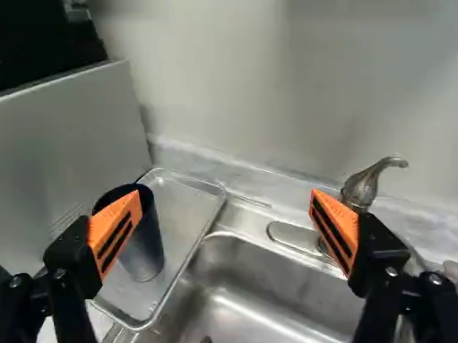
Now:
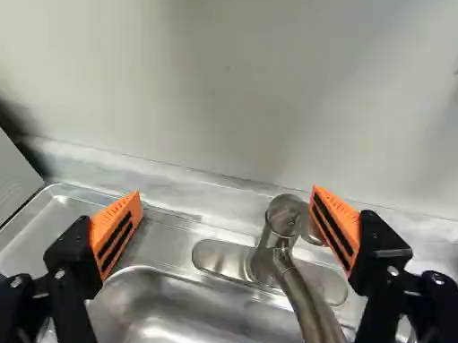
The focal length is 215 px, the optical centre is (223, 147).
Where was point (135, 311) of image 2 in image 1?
[210, 279]
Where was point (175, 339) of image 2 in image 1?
[239, 311]
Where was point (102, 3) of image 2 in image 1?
[238, 43]
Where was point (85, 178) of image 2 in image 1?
[180, 166]
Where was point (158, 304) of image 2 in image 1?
[228, 276]
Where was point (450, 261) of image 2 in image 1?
out of view
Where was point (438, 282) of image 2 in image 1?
on the gripper
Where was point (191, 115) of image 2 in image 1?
[280, 120]
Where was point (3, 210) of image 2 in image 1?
[128, 180]
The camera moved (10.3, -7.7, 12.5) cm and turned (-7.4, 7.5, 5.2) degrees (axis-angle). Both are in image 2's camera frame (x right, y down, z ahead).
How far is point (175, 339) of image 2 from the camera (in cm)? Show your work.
Same point in image 1: (239, 311)
Lens distortion: small
Corrected for the turn = (239, 311) rotated by (7.4, -7.5, -5.2) degrees = (223, 269)
Parallax in y = 269 − 339 = -70 px
Pixels from centre = 269 − 147 = 122 px
Depth = (focal length × move down − pixels from centre × move ahead) ÷ parallax = (215 × (-7.7) − 122 × 12.5) ÷ (-70) = (-1655.5 − 1525) ÷ (-70) = -3180.5 ÷ (-70) = 45.4 cm
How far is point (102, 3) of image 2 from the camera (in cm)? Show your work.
Same point in image 1: (238, 43)
Lens distortion: small
Corrected for the turn = (238, 43) rotated by (7.4, -7.5, -5.2) degrees = (198, 6)
Parallax in x = 198 − 102 = 96 px
Pixels from centre = 198 − 223 = -25 px
Depth = (focal length × move right − pixels from centre × move ahead) ÷ parallax = (215 × 10.3 − (-25) × 12.5) ÷ 96 = (2214.5 − (-312.5)) ÷ 96 = 2527 ÷ 96 = 26.3 cm
